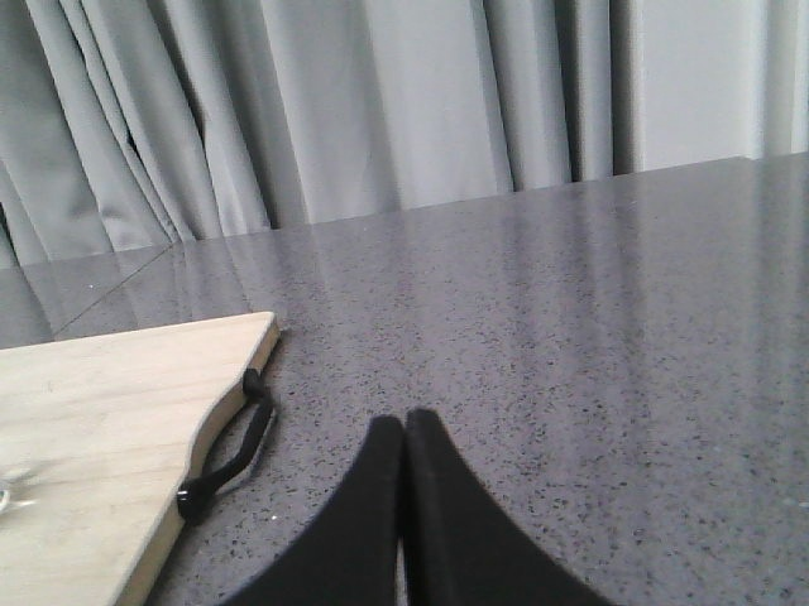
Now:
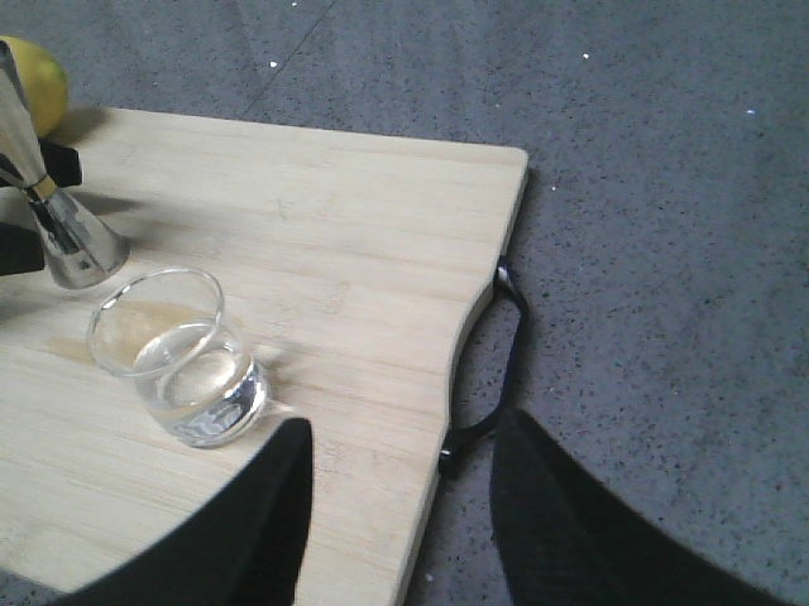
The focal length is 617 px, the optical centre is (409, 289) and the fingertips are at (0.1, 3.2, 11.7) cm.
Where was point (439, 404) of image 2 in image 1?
[180, 460]
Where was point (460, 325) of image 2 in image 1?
[207, 411]
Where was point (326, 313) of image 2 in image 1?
[81, 435]
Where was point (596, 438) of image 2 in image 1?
[329, 463]
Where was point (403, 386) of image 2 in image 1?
[148, 459]
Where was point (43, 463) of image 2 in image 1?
out of view
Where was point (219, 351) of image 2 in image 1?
out of view
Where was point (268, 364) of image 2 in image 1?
[14, 480]
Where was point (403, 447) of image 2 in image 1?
[141, 495]
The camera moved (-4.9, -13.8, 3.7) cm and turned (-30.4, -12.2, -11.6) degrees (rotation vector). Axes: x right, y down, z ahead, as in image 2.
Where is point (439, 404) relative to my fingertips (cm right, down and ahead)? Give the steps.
Match in image 1: (180, 460)
Lens distortion: small
Without the rotation = (180, 460) rotated by (30.4, 12.2, 11.6) degrees = (325, 90)
Shift in y = 90 - 404 = -314 px
Pixels from centre = 90 - 289 = -199 px
Depth = (focal length * move down - pixels from centre * move ahead) / shift = (617 * (-13.8) - (-199) * 3.7) / (-314) = (-8514.6 - (-736.3)) / (-314) = -7778.3 / (-314) = 24.8 cm
Right of the camera = (x - centre x) * depth / focal length = (439 - 409) * 24.8 / 617 = 1.2 cm
Down from the camera = (y - centre y) * depth / focal length = (404 - 289) * 24.8 / 617 = 4.6 cm
From the fingertips = (right, down, depth) - fingertips = (1.2, 4.6, 24.8) - (0.1, 3.2, 11.7) = (1.1, 1.4, 13.1) cm
Is that point where the fingertips would close? no
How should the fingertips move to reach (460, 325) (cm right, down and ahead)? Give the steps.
Match in image 1: (207, 411)
Lens distortion: small
Without the rotation = (207, 411) rotated by (30.4, 12.2, 11.6) degrees = (354, 46)
Shift in y = 46 - 325 = -279 px
Pixels from centre = 46 - 289 = -243 px
Depth = (focal length * move down - pixels from centre * move ahead) / shift = (617 * (-13.8) - (-243) * 3.7) / (-279) = (-8514.6 - (-899.1)) / (-279) = -7615.5 / (-279) = 27.3 cm
Right of the camera = (x - centre x) * depth / focal length = (460 - 409) * 27.3 / 617 = 2.3 cm
Down from the camera = (y - centre y) * depth / focal length = (325 - 289) * 27.3 / 617 = 1.6 cm
From the fingertips = (right, down, depth) - fingertips = (2.3, 1.6, 27.3) - (0.1, 3.2, 11.7) = (2.2, -1.6, 15.6) cm
Is that point where the fingertips would close? no
